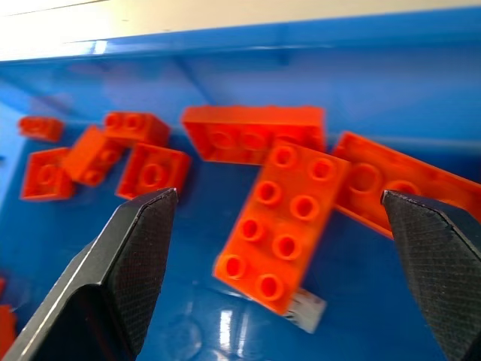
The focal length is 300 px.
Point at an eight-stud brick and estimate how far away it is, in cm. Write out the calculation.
Position in the image: (284, 224)
Edges: (247, 294), (316, 151)
Size in the image = √((316 - 247)² + (294 - 151)²) = 159 px
Physical size ≈ 6.2 cm
Distance from the camera = focal length · physical size / size in the image = 300 · 6.2 / 159 = 11.7 cm
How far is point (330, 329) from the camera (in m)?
0.117
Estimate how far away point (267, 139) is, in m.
0.132
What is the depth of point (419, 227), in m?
0.081
